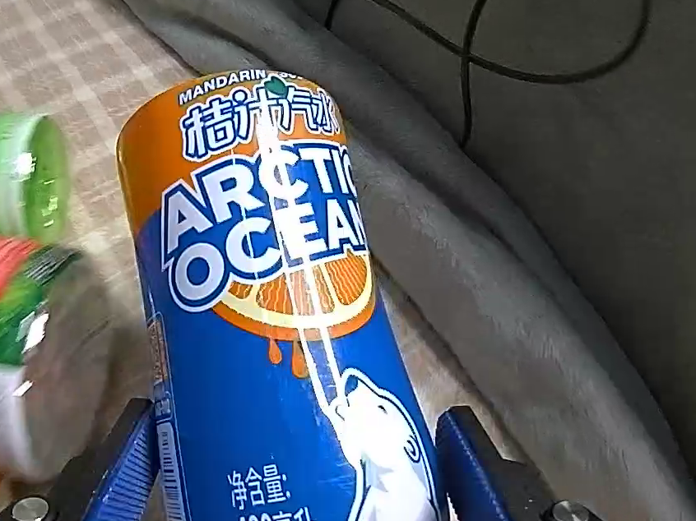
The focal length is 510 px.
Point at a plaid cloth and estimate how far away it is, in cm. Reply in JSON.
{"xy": [56, 46], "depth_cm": 28.1}
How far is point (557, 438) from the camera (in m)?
0.194
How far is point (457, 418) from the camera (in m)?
0.106
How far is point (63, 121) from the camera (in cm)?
25.4
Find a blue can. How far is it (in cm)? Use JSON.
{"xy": [299, 472], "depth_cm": 8.5}
